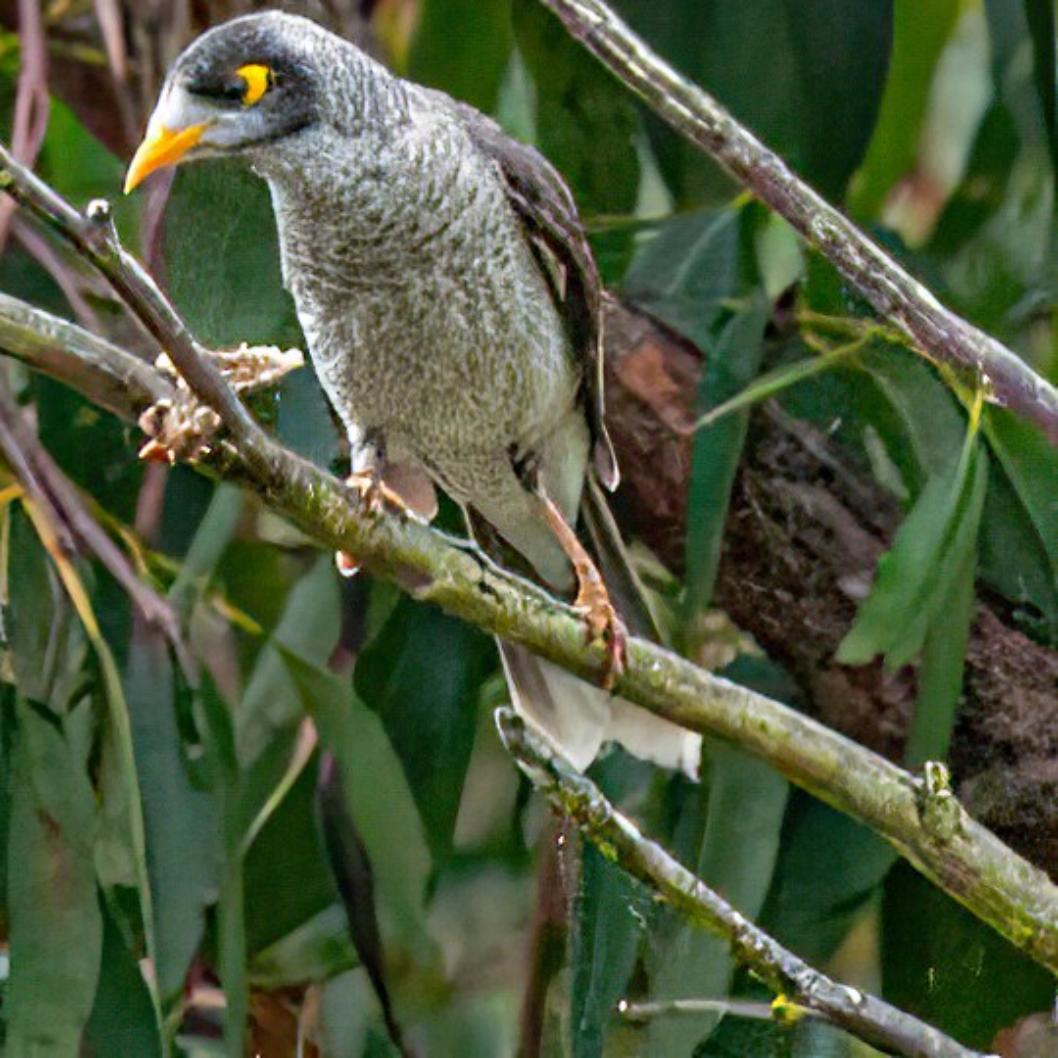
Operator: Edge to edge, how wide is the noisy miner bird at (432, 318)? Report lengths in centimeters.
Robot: The noisy miner bird at (432, 318): about 7.9 cm.
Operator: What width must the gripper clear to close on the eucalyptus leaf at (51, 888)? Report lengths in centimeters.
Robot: Close to 2.4 cm.
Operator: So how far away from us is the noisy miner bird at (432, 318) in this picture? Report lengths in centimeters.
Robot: The depth is 83.0 cm.
